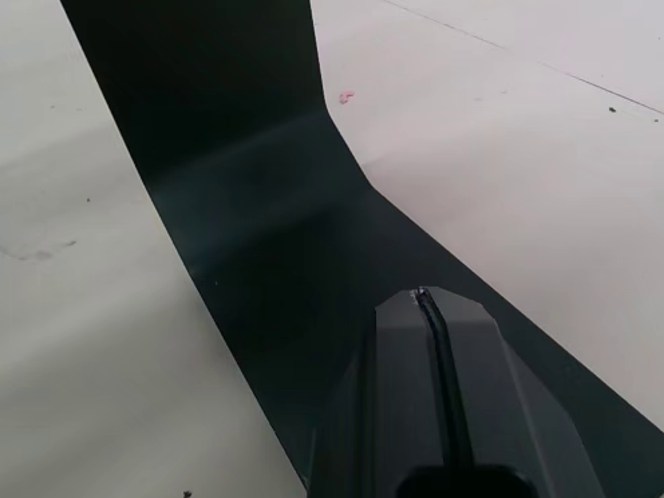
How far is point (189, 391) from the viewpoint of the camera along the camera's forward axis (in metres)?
0.112

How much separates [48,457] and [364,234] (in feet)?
0.273

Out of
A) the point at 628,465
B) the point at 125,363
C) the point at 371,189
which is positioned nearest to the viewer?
the point at 628,465

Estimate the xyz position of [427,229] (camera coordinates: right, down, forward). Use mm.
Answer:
(26, -5, 139)

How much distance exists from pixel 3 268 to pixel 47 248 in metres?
0.012

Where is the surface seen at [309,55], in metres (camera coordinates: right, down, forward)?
(-0.006, -0.050, 0.138)

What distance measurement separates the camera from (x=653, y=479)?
0.287 feet

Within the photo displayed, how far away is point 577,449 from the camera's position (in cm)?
6.2

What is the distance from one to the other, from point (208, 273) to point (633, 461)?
0.325ft

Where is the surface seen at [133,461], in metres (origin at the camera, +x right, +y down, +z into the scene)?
(-0.038, 0.041, 0.104)

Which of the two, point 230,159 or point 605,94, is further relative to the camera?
point 605,94

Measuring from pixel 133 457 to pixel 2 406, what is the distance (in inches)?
1.37

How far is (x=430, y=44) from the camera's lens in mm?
217

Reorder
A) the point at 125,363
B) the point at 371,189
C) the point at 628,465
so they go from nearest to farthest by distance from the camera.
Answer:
the point at 628,465 < the point at 125,363 < the point at 371,189

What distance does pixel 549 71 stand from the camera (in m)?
0.195

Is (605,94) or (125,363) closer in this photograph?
(125,363)

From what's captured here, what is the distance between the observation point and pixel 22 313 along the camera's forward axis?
13.5 cm

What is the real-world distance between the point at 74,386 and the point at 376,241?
76mm

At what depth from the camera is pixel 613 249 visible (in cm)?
12.8

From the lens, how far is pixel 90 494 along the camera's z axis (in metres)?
0.100

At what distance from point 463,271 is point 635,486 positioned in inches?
2.26

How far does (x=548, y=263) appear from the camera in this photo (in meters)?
0.127

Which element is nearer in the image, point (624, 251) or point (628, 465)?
point (628, 465)
